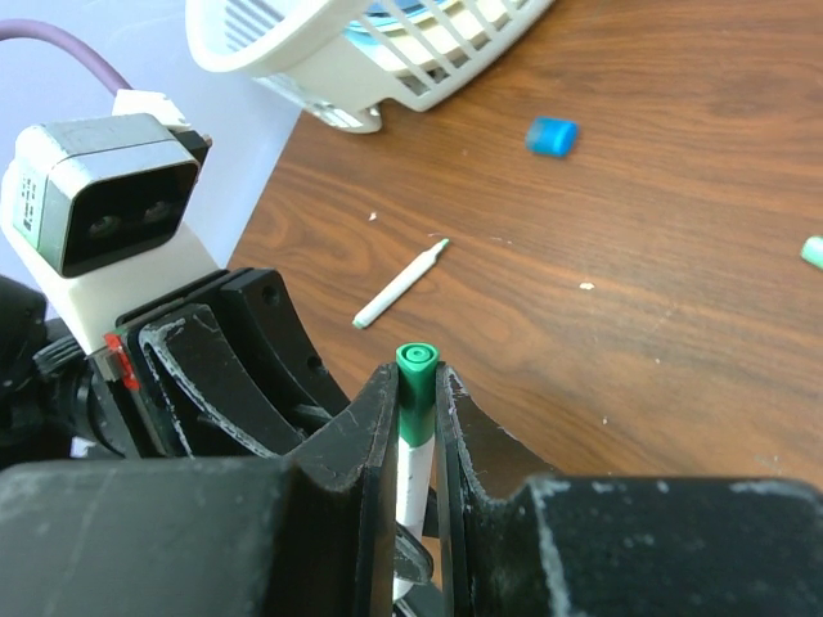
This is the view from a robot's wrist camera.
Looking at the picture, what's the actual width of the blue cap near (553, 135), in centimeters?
3.4 centimeters
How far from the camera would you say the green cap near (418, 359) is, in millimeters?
139 millimeters
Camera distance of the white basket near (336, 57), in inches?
15.5 inches
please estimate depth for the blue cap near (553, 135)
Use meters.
0.363 meters
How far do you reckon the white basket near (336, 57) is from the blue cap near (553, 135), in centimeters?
18.0 centimeters
